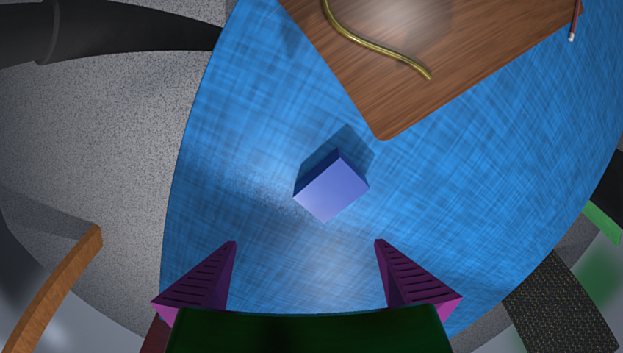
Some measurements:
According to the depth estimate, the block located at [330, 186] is 7.7 in from the camera.
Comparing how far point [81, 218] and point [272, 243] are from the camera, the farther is point [81, 218].
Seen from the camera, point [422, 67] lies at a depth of 6.5 in.
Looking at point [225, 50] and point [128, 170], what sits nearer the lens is point [225, 50].
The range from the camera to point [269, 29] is 6.2 in.
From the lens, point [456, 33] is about 6.0 in away.
